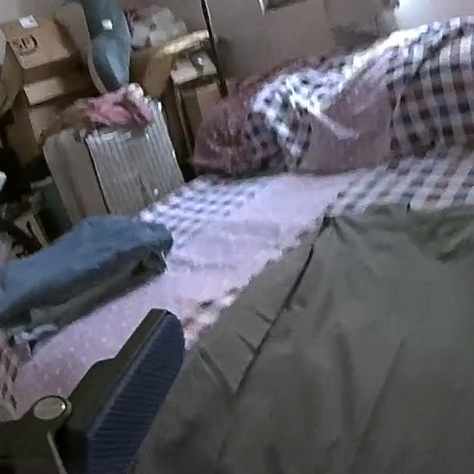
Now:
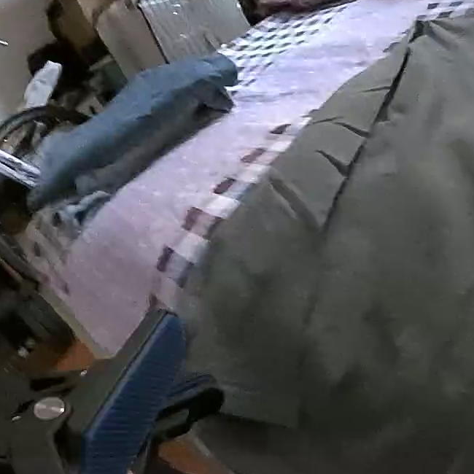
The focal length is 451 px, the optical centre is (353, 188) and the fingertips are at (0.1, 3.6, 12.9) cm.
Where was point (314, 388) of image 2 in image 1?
out of view
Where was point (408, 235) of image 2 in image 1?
[295, 402]
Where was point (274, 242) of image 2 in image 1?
[200, 398]
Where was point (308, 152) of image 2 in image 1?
[229, 333]
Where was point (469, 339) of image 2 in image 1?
out of view
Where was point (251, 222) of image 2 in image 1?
[183, 381]
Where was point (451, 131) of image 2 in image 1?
[335, 324]
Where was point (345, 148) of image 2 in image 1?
[256, 333]
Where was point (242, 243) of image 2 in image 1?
[176, 396]
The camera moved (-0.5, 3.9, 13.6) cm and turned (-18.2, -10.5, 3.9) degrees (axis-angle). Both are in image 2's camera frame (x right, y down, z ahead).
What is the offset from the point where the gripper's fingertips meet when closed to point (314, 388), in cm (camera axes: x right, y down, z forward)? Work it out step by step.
Match in image 1: out of view, so can't triangulate
Depth ≈ 25.0 cm
Right of the camera ≈ -2.3 cm
Down from the camera ≈ 11.9 cm
From the fingertips = (right, down, depth) − fingertips = (-2.3, 11.9, 25.0) − (0.1, 3.6, 12.9) = (-2.4, 8.3, 12.1) cm
Is that point where the fingertips would close? no
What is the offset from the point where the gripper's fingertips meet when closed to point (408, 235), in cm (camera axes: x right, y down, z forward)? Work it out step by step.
Match in image 1: (295, 402)
Lens distortion: too large to triangulate
Depth ≈ 28.4 cm
Right of the camera = (x − centre x) × depth ÷ focal length = (408 − 353) × 28.4 ÷ 451 = 3.5 cm
Down from the camera = (y − centre y) × depth ÷ focal length = (235 − 188) × 28.4 ÷ 451 = 3.0 cm
From the fingertips = (right, down, depth) − fingertips = (3.5, 3.0, 28.4) − (0.1, 3.6, 12.9) = (3.4, -0.6, 15.5) cm
Is that point where the fingertips would close? no
